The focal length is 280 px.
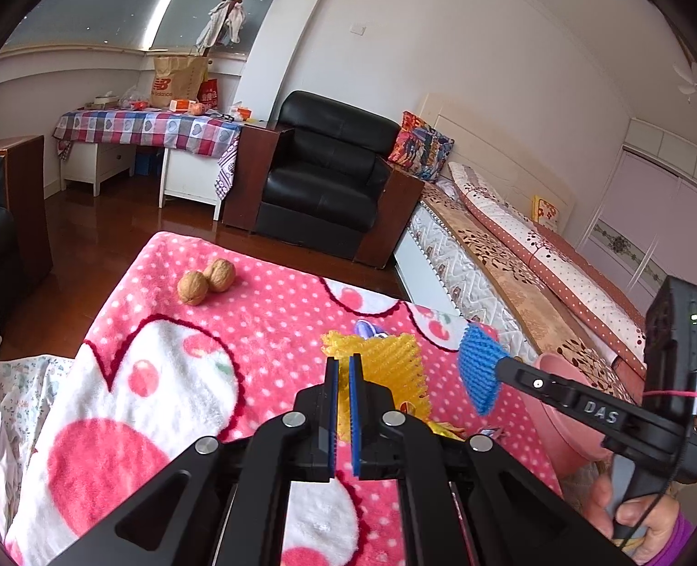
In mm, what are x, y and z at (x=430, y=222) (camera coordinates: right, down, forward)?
(376, -281, 1242)

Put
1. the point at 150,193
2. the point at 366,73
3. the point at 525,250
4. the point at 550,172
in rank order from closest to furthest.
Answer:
the point at 525,250 < the point at 150,193 < the point at 366,73 < the point at 550,172

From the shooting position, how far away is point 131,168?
141.8cm

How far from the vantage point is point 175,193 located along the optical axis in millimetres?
1267

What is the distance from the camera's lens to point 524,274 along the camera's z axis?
2.691ft

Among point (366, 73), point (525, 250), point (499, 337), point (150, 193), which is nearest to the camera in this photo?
point (499, 337)

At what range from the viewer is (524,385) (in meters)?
0.141

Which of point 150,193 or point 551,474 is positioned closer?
point 551,474

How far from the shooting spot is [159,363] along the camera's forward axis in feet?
0.613

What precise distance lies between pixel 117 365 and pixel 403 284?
1.289 m

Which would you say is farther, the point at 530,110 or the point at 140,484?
the point at 530,110

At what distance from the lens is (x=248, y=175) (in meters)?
1.189

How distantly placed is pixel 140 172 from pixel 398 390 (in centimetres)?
217.9

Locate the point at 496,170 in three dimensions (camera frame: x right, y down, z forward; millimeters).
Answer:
(1117, -855, 1798)

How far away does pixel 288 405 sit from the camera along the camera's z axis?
0.704 feet

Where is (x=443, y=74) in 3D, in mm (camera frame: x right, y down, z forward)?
(666, -1461, 1495)

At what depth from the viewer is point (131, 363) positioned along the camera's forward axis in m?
0.173

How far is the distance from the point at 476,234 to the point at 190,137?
134.9 centimetres

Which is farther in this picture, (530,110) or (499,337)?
(530,110)

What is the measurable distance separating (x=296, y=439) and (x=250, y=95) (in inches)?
77.67

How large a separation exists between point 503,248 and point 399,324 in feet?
2.799

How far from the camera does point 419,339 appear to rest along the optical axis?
13.89 inches

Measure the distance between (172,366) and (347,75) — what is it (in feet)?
6.460
